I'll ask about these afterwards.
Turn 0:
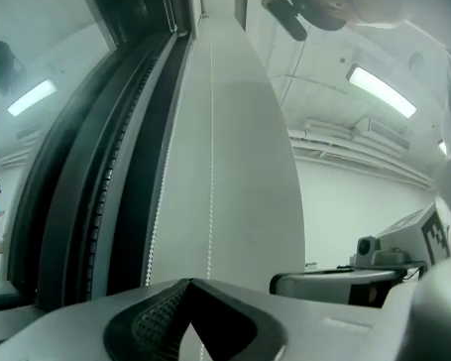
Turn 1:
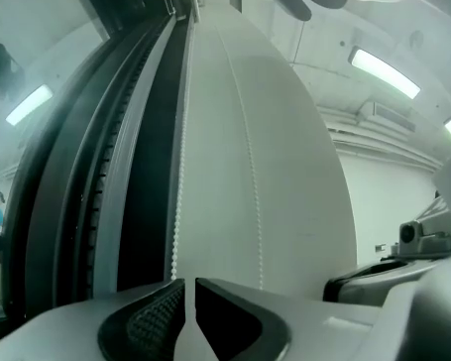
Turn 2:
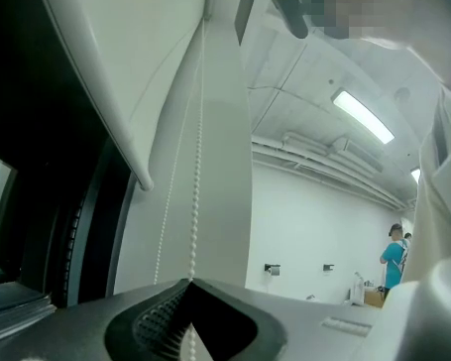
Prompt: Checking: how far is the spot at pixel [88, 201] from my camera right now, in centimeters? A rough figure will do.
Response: around 15 centimeters

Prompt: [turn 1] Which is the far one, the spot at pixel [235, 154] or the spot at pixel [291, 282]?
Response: the spot at pixel [235, 154]

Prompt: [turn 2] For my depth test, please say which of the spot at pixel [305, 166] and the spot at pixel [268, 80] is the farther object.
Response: the spot at pixel [305, 166]

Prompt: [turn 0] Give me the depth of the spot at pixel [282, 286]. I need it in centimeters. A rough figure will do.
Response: around 10 centimeters

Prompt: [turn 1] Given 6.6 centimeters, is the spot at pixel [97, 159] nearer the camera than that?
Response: no

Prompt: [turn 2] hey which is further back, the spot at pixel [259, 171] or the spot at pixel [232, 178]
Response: the spot at pixel [259, 171]

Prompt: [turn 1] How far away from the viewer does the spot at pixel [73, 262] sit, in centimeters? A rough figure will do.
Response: around 6 centimeters

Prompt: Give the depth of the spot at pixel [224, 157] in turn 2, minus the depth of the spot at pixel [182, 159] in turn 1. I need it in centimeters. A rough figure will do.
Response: 13 centimeters

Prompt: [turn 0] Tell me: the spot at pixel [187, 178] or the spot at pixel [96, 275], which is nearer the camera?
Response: the spot at pixel [96, 275]

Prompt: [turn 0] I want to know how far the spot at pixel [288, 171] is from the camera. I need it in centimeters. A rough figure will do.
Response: around 26 centimeters

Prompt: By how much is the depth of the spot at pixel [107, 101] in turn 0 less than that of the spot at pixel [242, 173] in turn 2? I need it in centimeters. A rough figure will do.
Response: 13 centimeters

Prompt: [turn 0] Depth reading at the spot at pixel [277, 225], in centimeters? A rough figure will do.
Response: around 22 centimeters

